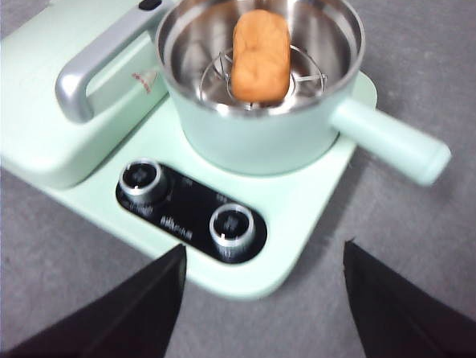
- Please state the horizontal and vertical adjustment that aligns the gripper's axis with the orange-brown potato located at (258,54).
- Left by 0.004 m, then up by 0.053 m
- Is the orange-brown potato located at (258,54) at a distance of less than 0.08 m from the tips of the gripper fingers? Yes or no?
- No
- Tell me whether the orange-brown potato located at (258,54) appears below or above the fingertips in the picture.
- Above
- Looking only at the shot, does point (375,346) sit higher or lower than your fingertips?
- Lower
